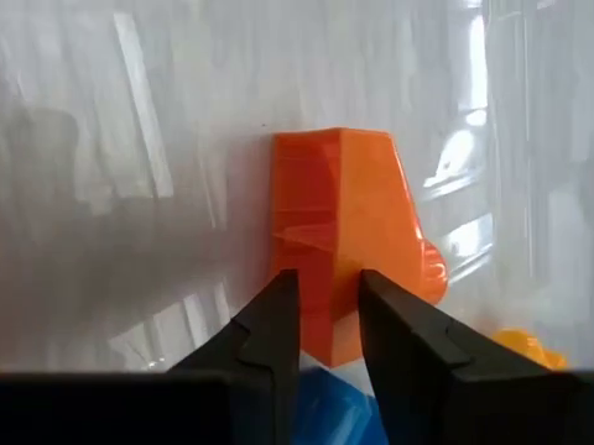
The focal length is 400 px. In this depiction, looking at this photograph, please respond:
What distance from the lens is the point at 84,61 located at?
88 millimetres

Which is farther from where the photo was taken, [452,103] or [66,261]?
[452,103]

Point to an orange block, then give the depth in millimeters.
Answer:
[345,210], 107 millimeters

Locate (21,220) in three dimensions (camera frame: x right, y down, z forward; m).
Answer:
(-0.059, 0.000, 0.085)

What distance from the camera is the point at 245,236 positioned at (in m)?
0.12

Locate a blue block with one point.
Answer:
(327,396)

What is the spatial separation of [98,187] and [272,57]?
0.198 feet

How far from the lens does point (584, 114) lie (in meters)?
0.25

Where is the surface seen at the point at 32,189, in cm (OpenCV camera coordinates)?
(-5.7, -0.7, 8.5)

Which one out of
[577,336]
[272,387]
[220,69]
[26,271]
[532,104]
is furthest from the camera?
[577,336]

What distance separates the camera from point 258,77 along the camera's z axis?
0.11 metres

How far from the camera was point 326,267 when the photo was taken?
0.11 m

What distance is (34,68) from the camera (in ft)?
0.27

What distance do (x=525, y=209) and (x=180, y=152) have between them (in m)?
0.20

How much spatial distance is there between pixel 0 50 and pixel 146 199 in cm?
4.2

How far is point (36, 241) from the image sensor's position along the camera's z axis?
0.285ft

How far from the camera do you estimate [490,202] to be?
0.20 metres

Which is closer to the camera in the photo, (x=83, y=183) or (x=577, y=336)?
(x=83, y=183)
